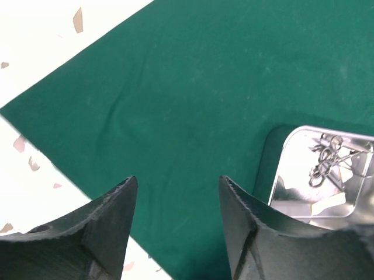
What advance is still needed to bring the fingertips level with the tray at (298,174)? ~4.3 inches
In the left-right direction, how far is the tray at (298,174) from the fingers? right 6.8 inches
